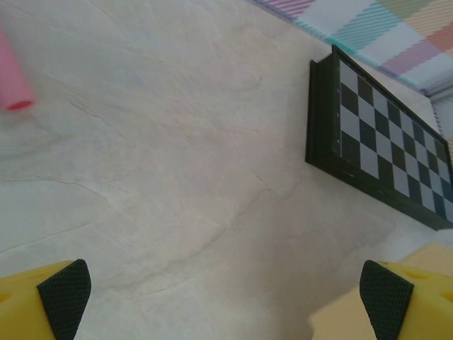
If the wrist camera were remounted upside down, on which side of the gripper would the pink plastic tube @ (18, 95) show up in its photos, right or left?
Right.
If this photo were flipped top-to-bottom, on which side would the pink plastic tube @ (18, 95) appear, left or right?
Left.
